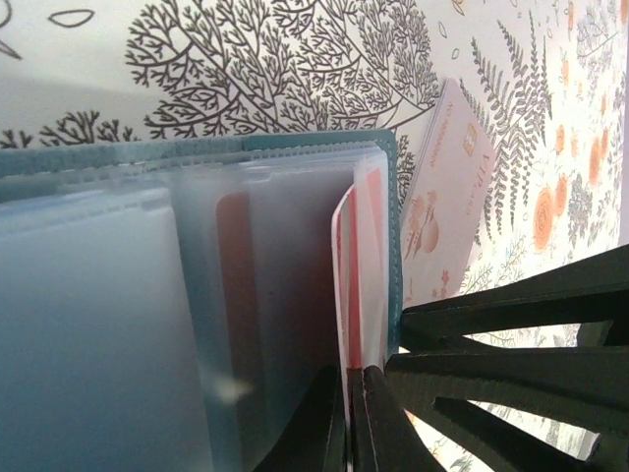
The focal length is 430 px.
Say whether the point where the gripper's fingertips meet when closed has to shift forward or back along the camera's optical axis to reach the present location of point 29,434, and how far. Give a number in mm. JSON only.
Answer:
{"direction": "back", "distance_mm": 31}

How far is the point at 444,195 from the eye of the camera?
159 millimetres

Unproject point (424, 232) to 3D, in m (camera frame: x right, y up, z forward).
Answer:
(0.039, 0.001, 0.150)

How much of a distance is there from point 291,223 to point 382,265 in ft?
0.14

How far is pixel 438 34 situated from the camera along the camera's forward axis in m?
0.15

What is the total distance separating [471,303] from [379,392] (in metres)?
0.06

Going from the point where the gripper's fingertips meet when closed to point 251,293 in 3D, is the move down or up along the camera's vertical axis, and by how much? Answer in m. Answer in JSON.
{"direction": "up", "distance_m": 0.022}

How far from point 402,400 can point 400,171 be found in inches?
2.80

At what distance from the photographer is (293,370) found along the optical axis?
0.332ft

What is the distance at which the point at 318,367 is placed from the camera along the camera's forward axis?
0.10 meters

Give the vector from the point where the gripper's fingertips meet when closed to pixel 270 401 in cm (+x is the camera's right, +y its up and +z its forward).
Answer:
(-1.8, -0.4, 0.5)

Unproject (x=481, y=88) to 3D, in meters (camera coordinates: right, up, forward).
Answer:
(0.071, 0.063, 0.175)

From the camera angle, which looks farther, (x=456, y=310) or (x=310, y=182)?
(x=456, y=310)

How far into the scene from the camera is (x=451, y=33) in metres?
0.15

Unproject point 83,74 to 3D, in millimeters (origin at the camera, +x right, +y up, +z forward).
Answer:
(-37, 26, 70)

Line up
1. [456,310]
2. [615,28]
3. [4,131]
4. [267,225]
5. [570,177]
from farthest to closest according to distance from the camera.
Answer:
1. [615,28]
2. [570,177]
3. [456,310]
4. [267,225]
5. [4,131]

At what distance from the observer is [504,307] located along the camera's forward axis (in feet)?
0.40

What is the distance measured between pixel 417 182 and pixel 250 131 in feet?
0.23

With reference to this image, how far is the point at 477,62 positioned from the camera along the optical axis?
169 millimetres

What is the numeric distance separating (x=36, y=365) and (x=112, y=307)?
1.3cm

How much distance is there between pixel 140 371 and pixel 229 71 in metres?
0.06

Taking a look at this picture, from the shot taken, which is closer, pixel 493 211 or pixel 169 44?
pixel 169 44

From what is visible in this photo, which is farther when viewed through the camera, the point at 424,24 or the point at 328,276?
the point at 424,24

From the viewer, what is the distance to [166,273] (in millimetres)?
78

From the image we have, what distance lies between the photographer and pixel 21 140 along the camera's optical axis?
6.5 cm

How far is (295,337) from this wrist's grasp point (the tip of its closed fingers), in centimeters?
1.7

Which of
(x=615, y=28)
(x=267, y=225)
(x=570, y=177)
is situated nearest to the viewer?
(x=267, y=225)
